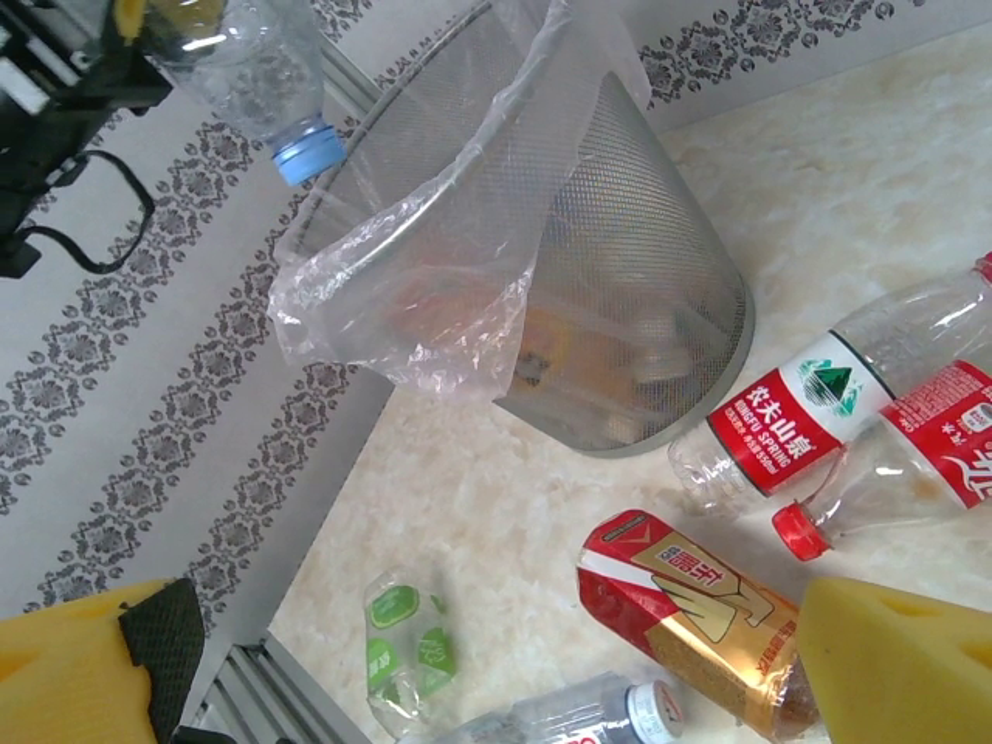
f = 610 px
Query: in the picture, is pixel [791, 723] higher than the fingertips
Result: no
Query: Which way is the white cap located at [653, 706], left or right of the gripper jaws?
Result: right
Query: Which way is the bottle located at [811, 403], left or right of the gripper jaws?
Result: right
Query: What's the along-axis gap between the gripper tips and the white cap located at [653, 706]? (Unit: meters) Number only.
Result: 0.154
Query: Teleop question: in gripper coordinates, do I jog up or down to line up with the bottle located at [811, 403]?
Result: down
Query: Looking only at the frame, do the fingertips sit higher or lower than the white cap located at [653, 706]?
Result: higher
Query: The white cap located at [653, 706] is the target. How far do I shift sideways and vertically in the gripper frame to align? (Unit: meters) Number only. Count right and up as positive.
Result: (0.087, -0.237)
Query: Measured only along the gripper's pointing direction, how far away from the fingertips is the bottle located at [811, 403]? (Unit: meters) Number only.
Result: 0.236
